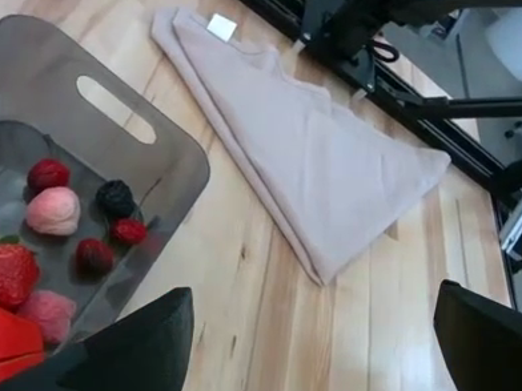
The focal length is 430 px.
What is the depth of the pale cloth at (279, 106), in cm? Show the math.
Actual span: about 30.9 cm
Endpoints: (194, 12), (388, 226)
Span in pixels = sqrt((388 - 194)^2 + (226 - 12)^2) = 289 px
Depth = focal length * actual span / span in pixels = 430 * 30.9 / 289 = 46.0 cm
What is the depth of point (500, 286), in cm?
60.7
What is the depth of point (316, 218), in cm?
41.5
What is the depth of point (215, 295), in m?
0.326
